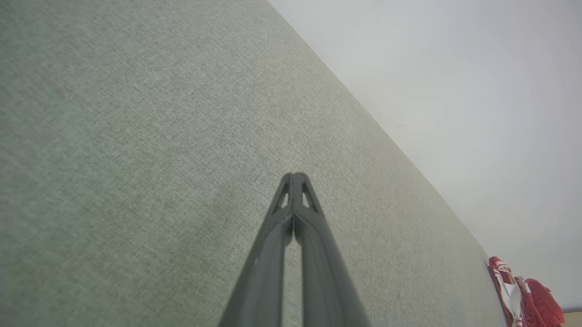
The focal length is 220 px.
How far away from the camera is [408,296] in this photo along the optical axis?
0.22 m

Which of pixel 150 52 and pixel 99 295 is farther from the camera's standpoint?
pixel 150 52

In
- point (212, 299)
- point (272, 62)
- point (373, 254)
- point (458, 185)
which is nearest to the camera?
point (212, 299)

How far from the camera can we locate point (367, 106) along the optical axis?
607mm

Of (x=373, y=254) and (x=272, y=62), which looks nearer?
(x=373, y=254)

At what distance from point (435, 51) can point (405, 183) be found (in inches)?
14.22

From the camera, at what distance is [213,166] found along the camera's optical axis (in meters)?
0.15

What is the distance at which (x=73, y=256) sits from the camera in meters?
0.10

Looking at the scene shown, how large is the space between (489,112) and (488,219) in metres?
0.40

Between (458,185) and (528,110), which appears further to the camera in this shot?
(458,185)

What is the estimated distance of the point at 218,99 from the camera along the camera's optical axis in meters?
0.17

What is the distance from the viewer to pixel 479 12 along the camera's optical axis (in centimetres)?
43.5

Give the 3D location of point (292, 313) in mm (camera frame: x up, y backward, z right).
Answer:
(-94, -146, 0)

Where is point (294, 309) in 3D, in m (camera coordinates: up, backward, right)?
(-0.092, -0.146, 0.002)

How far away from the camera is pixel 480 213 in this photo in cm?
71.7

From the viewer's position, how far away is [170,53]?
16.4 cm

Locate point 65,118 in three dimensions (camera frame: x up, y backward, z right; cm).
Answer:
(2.9, -10.9, -12.0)

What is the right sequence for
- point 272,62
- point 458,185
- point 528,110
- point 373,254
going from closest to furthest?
point 373,254
point 272,62
point 528,110
point 458,185

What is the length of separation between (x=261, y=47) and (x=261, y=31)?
42 millimetres

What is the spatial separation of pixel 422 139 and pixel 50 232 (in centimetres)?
73.1

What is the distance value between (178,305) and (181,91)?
0.450ft

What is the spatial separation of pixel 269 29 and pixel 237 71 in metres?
0.14

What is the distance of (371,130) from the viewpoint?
37.0 centimetres
